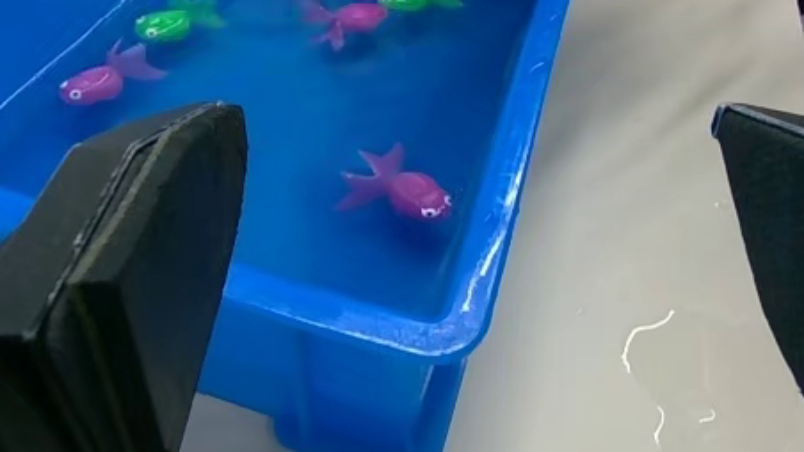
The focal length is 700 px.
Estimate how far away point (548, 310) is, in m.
0.24
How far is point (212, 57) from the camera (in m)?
0.29
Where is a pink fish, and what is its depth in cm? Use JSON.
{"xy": [417, 196], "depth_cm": 24.1}
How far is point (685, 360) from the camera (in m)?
0.24
